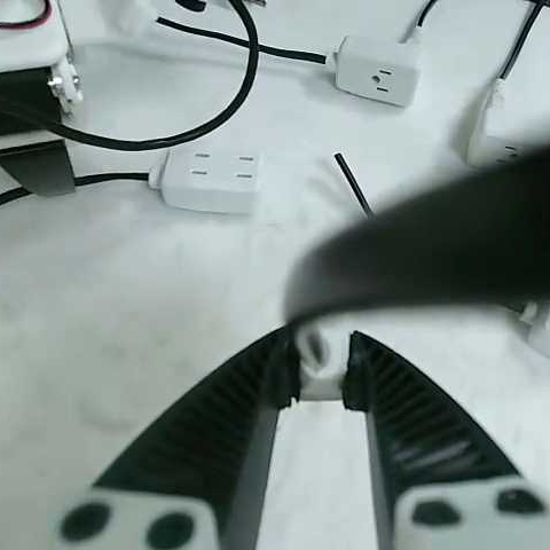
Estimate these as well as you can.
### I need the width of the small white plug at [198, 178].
About 3.5 centimeters, judging by the image.

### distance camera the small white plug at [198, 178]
I'd estimate 26.5 centimeters.

